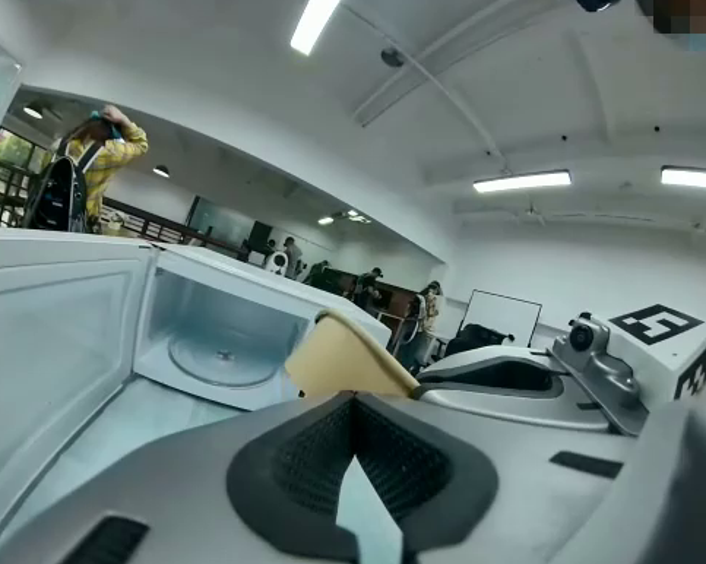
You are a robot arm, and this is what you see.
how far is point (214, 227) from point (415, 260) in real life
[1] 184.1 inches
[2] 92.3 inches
1
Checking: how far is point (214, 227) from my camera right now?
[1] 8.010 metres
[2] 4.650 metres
2
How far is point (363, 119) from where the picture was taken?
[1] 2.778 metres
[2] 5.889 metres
1
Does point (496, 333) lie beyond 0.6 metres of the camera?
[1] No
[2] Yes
2
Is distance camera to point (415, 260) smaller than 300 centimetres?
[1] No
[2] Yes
1
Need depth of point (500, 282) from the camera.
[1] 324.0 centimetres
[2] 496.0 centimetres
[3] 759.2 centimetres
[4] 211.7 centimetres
1
